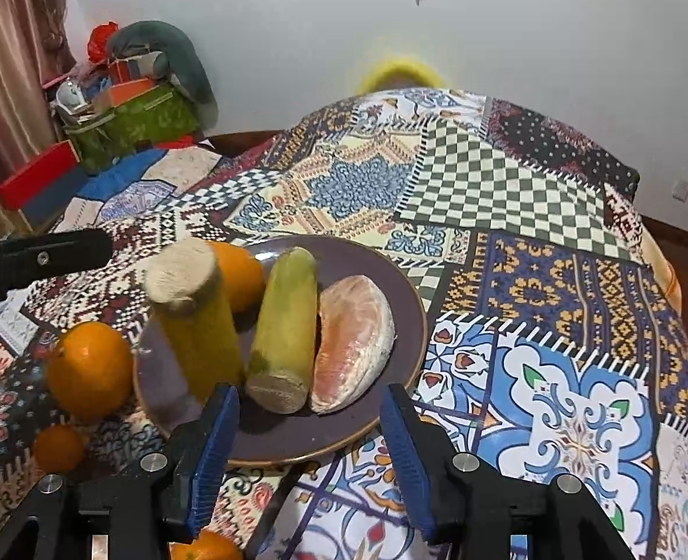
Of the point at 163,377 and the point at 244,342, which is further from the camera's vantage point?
the point at 244,342

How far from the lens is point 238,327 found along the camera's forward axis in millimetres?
242

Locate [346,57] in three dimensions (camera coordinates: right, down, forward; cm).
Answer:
(3.3, -86.9, 121.9)

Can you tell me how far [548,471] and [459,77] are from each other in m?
1.344

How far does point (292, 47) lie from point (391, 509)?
153.7 cm

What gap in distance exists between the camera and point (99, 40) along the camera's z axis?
1283 millimetres

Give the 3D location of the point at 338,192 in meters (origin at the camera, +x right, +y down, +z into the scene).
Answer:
(-0.006, -0.101, 0.409)

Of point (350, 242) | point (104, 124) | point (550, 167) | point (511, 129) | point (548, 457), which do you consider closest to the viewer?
point (548, 457)

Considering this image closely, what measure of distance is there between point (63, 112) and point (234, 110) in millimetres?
900

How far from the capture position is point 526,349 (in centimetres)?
20.7

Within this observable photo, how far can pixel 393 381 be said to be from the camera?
19.3cm

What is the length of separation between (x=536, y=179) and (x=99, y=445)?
452 millimetres

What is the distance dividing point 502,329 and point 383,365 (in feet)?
0.276

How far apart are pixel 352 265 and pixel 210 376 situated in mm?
142

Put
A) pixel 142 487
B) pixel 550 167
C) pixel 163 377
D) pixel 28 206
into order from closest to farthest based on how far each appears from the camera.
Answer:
pixel 142 487 → pixel 163 377 → pixel 550 167 → pixel 28 206

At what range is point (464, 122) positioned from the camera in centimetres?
46.6

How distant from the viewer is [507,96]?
3.677ft

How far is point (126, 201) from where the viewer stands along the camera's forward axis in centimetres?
81.5

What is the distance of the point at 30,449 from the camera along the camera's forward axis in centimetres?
16.0

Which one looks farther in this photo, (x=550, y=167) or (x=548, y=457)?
(x=550, y=167)

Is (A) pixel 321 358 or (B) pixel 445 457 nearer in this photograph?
(B) pixel 445 457

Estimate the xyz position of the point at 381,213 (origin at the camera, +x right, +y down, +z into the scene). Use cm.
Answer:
(3.8, -6.7, 35.8)

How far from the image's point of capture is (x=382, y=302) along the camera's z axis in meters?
0.221
